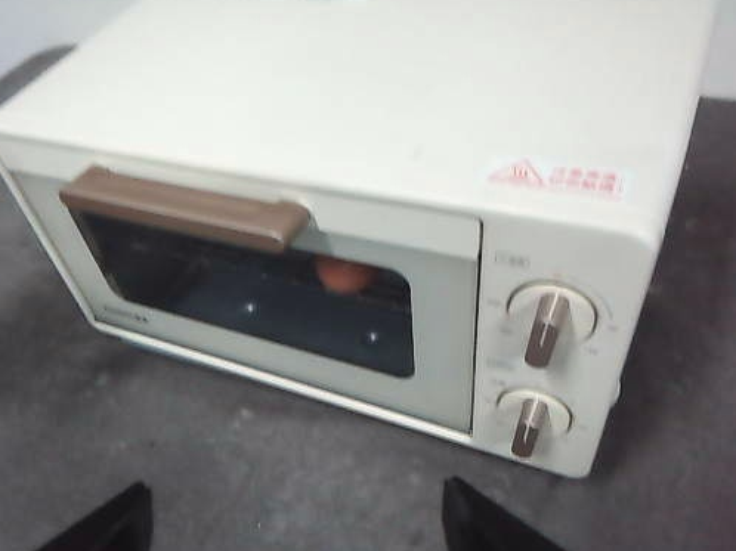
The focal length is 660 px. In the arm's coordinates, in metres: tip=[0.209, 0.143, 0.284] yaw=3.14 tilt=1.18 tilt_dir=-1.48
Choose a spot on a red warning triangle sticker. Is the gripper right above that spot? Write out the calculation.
Red warning triangle sticker: at (553, 176)
Where the gripper would land: below the image
Gap right in the image: about 0.093 m
Gap up in the image: about 0.174 m
Image right, in the arm's axes = (cos(yaw), sin(yaw)) = (cos(3.14), sin(3.14)) = (-1.000, 0.002)
Image up, in the arm's axes = (-sin(yaw), cos(yaw)) = (-0.002, -1.000)
Move = gap right * image right + gap up * image up = 0.093 * (-1.000, 0.002) + 0.174 * (-0.002, -1.000) = (-0.093, -0.174) m
Target = tip + move = (0.209, 0.143) + (-0.093, -0.174) = (0.116, -0.031) m
Length of the move = sqrt((-0.093)^2 + (-0.174)^2) = 0.197 m
Lined up (within 0.02 m)? 0.197 >= 0.02, so no
